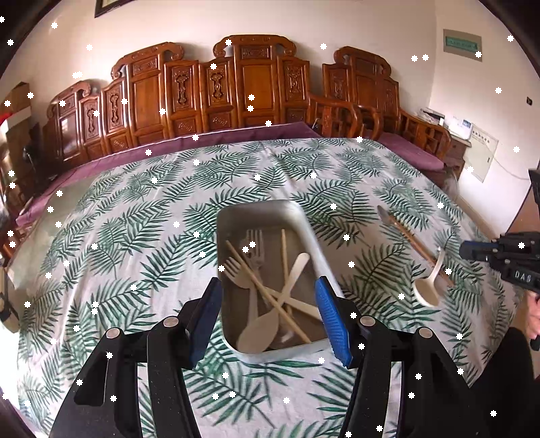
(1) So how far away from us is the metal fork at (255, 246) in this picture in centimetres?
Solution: 29.6 cm.
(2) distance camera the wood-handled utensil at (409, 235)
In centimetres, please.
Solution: 32.9 cm.
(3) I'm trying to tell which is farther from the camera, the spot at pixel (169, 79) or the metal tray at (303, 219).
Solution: The spot at pixel (169, 79).
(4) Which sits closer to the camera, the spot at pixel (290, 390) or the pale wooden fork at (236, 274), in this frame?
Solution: The spot at pixel (290, 390).
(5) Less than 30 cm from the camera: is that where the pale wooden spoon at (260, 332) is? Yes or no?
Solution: Yes.
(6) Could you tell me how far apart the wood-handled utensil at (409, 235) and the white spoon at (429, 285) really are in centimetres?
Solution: 12.0 cm.
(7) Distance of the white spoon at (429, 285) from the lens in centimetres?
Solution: 23.7 cm.
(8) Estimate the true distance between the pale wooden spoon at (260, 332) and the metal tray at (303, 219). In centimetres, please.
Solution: 16.0 cm.
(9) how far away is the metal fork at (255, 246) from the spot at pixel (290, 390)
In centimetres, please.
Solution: 19.8 cm.
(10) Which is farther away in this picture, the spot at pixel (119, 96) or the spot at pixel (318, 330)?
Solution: The spot at pixel (119, 96).
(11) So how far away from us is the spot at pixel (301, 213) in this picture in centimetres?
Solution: 28.9 cm.
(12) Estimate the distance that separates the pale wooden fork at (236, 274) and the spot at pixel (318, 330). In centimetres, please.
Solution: 12.3 cm.
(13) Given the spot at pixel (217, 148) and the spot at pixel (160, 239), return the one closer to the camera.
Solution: The spot at pixel (160, 239).
